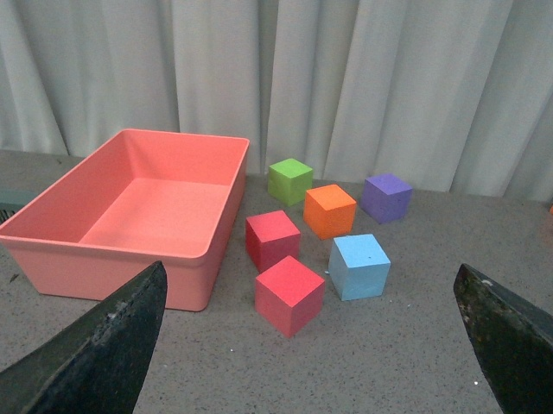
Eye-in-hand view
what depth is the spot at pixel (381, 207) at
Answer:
23.4 inches.
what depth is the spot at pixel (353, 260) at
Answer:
17.1 inches.
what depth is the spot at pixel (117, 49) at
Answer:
24.3 inches.
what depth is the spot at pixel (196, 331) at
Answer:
15.9 inches.
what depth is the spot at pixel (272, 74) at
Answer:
25.1 inches.
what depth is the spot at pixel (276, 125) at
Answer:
26.3 inches.
